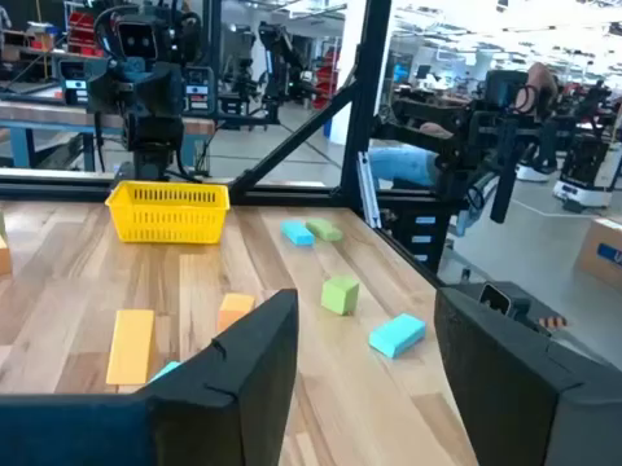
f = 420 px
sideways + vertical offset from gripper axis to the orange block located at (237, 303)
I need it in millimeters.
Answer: left: 103, down: 140
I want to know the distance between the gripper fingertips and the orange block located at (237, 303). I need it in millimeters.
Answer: 309
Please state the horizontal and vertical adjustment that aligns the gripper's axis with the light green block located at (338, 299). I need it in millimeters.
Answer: left: 7, down: 164
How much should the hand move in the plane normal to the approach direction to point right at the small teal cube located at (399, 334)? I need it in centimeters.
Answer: right: 5.3, down: 17.6
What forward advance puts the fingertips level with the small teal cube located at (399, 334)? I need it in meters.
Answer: 0.260
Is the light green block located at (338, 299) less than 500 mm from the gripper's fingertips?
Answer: Yep
